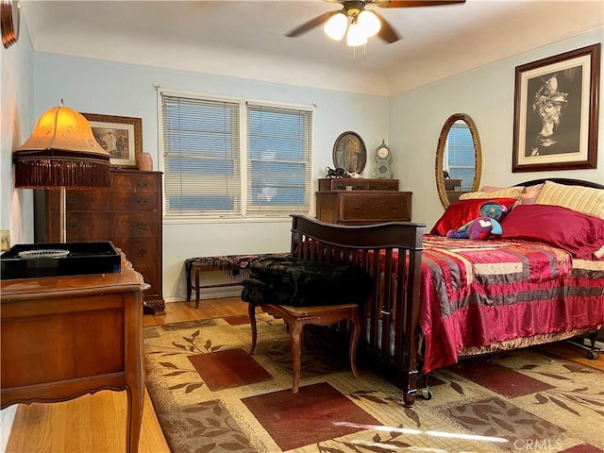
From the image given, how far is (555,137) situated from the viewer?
3820 mm

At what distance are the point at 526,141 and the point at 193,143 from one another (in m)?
3.38

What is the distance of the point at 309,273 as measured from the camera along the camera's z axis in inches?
99.4

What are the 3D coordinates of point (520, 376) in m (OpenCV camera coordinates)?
(1.38, 0.94, 2.75)

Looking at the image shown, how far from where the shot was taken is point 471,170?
184 inches

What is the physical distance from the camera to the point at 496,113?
4379 millimetres

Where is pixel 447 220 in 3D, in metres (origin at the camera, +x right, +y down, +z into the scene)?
(1.35, -0.06, 4.04)

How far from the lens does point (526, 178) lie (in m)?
4.09

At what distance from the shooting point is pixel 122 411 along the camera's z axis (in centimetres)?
226

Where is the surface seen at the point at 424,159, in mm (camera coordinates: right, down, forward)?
(1500, -816, 5340)

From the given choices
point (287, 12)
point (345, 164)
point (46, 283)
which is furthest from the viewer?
point (345, 164)

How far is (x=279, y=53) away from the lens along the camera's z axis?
15.9ft

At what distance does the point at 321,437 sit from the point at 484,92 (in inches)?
153

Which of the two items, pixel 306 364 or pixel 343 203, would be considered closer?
pixel 306 364

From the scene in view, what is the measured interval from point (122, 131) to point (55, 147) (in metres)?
2.44

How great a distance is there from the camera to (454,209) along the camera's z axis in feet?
13.4

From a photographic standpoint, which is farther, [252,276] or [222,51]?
[222,51]

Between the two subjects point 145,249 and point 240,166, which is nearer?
point 145,249

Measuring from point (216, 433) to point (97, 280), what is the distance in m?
1.00

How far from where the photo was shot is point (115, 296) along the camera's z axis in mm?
1454

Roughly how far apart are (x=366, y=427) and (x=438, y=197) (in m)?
3.58

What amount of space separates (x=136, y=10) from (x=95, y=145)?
2056 millimetres

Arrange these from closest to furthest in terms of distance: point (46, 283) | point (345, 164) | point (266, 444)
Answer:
point (46, 283) < point (266, 444) < point (345, 164)
